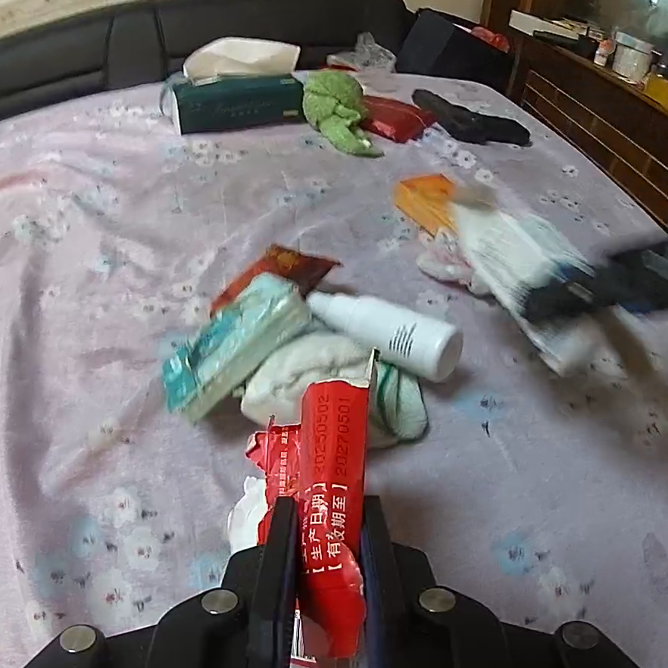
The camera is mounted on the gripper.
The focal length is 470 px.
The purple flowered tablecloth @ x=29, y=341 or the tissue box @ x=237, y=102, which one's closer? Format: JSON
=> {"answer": "purple flowered tablecloth"}
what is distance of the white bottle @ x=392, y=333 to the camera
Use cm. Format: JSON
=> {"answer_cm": 23.1}
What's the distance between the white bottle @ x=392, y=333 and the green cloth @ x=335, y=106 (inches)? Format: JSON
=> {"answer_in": 13.4}
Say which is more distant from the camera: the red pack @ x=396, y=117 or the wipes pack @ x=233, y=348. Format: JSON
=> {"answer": "red pack"}
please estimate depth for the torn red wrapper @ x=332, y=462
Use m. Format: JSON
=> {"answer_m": 0.112}
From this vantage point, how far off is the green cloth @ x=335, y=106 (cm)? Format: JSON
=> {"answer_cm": 43.2}
